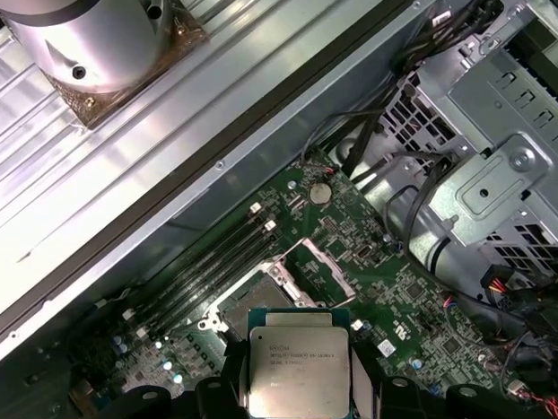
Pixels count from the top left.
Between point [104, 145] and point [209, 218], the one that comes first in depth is point [209, 218].
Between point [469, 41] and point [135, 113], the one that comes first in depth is point [469, 41].
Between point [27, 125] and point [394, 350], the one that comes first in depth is point [394, 350].
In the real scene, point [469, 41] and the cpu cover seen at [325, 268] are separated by 21.0 cm, point to point.
